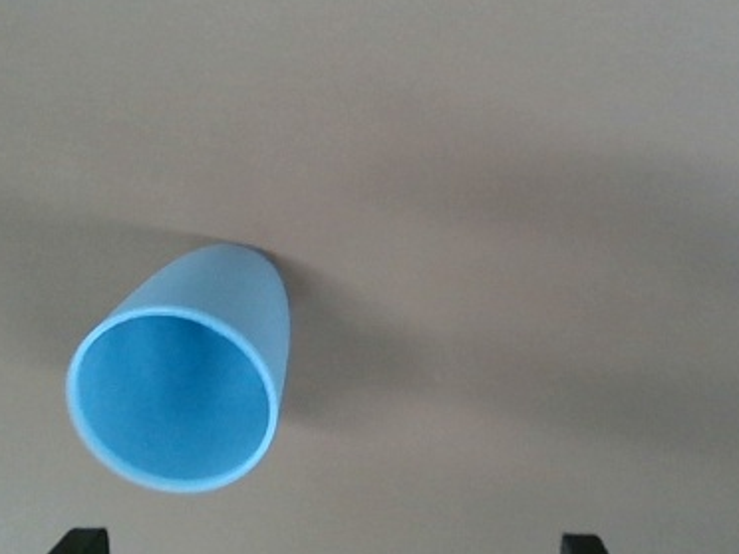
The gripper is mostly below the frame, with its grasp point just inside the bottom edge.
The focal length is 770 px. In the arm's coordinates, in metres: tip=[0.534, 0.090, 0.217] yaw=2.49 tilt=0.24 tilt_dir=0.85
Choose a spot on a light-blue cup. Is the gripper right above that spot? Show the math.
Light-blue cup: pixel (177, 378)
Going straight down, the gripper lands at: (371, 240)
Error right in the image ≈ -0.087 m
Error up in the image ≈ -0.053 m
Image right, in the arm's axes = (cos(yaw), sin(yaw)) = (cos(2.49), sin(2.49)) = (-0.795, 0.606)
Image up, in the arm's axes = (-sin(yaw), cos(yaw)) = (-0.606, -0.795)
Move = error right × image right + error up × image up = -0.087 × (-0.795, 0.606) + (-0.053) × (-0.606, -0.795) = (0.101, -0.011) m
Goal = tip + move = (0.534, 0.090) + (0.101, -0.011) = (0.635, 0.079) m
Distance to move = √(0.101² + (-0.011)²) = 0.102 m
Lined up (within 0.02 m)? 0.102 ≥ 0.02, so no
